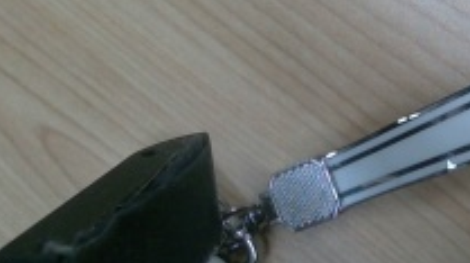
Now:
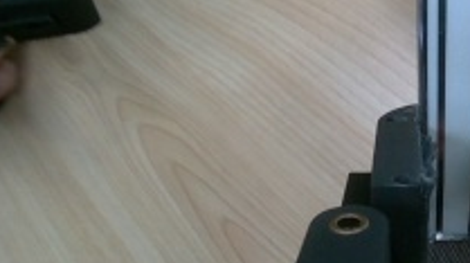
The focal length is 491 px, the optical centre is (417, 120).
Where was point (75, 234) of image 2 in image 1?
out of view
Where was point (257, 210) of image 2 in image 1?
[97, 111]
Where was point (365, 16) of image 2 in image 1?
out of view
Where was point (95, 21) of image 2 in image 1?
out of view
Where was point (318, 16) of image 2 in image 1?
out of view
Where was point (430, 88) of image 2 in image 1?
moved
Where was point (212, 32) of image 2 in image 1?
out of view
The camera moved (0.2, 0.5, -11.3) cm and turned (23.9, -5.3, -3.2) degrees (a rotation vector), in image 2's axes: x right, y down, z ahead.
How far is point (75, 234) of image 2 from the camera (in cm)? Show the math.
Same point in image 1: out of view, so can't triangulate
Depth ≈ 26.7 cm
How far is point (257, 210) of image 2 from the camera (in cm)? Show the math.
Same point in image 1: (97, 111)
Lens distortion: small
Without the rotation = (97, 111) rotated by (-23.9, 5.3, 3.2) degrees = (133, 303)
Shift in x = 133 − 257 = -124 px
Pixels from centre = 133 − 417 = -284 px
Depth = (focal length × move right − pixels from centre × move ahead) / shift = (491 × 0.2 − (-284) × (-11.3)) / (-124) = (98.2 − 3209.2) / (-124) = -3111 / (-124) = 25.1 cm
